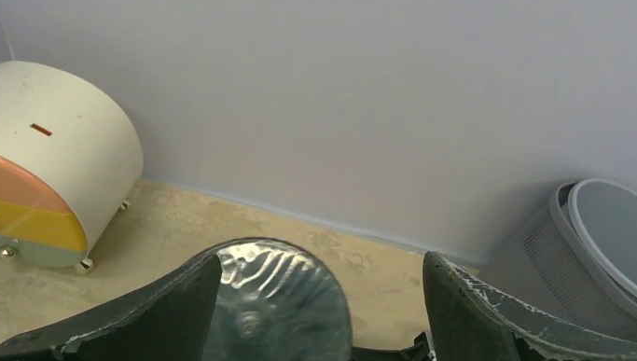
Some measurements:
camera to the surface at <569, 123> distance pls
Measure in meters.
0.60 m
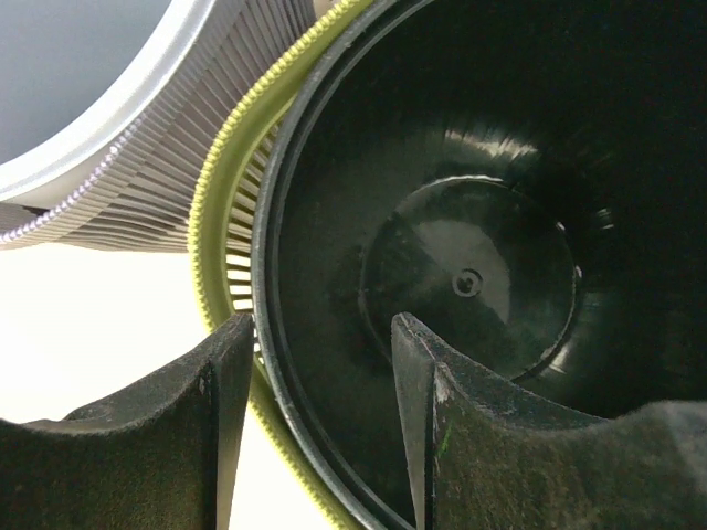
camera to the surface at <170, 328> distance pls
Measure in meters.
0.47 m
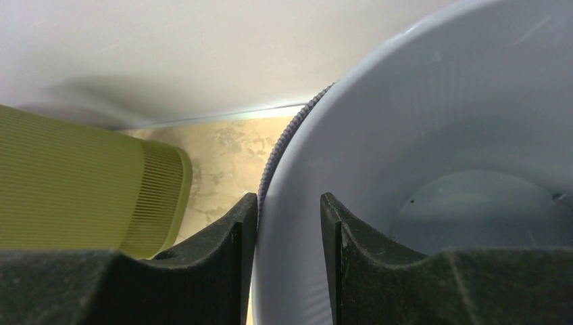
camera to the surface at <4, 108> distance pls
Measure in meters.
0.37 m
